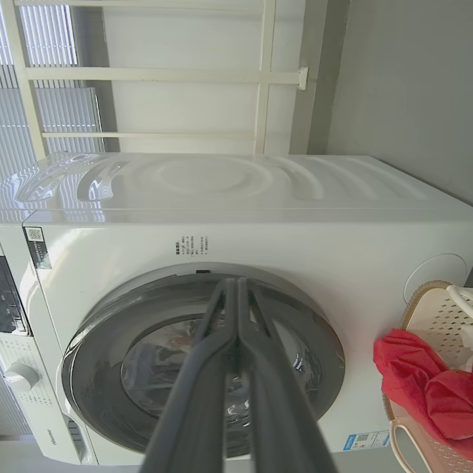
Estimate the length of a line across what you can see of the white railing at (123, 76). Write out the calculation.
Physical size ≈ 83.4 cm
Edges: (17, 80), (307, 71)
Size in pixels = √((307 − 17)² + (80 − 71)²) = 290 px
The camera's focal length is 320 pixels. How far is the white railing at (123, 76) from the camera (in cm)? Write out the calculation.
Depth = focal length × physical size / size in pixels = 320 × 83.4 / 290 = 92.0 cm
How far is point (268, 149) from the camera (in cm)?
113.8
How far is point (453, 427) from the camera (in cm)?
36.6
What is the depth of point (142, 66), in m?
0.983
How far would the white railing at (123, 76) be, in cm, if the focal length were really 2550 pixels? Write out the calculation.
Depth = focal length × physical size / size in pixels = 2550 × 83.4 / 290 = 733.3 cm
